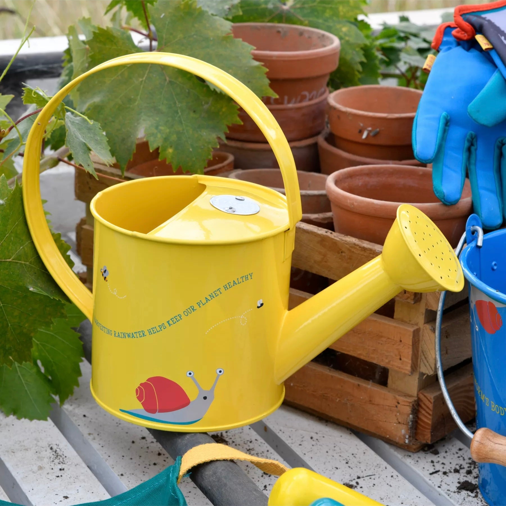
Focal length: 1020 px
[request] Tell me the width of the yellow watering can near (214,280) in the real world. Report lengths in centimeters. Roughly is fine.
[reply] 27 centimeters
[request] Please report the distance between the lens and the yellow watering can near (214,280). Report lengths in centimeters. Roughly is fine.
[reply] 66 centimeters
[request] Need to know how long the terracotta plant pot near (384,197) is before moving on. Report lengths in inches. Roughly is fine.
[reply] 4 inches
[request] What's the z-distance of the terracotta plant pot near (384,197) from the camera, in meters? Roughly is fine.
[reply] 0.82 meters
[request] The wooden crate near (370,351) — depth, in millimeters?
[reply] 763 millimeters
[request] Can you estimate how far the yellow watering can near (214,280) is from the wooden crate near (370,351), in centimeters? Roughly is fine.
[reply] 16 centimeters
